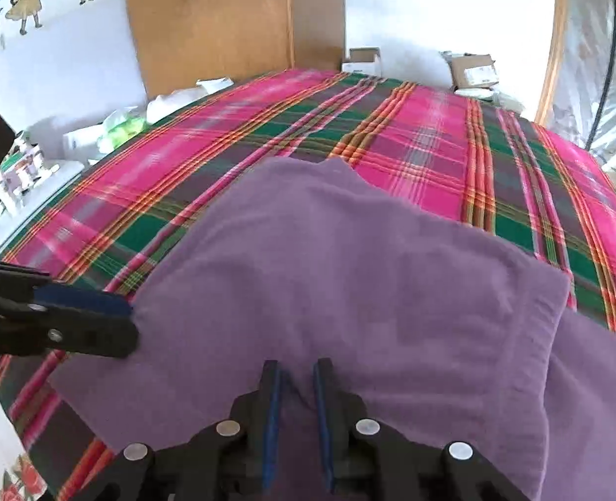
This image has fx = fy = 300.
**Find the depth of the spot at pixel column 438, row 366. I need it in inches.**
4.9 in

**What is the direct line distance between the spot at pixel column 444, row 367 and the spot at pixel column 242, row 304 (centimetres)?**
10.6 cm

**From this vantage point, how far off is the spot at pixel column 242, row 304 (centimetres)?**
15.5 cm

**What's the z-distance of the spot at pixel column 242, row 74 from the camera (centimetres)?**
98.0 cm

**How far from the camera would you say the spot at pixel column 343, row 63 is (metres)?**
1.287 m

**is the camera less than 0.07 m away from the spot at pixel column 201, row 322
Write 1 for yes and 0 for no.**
0

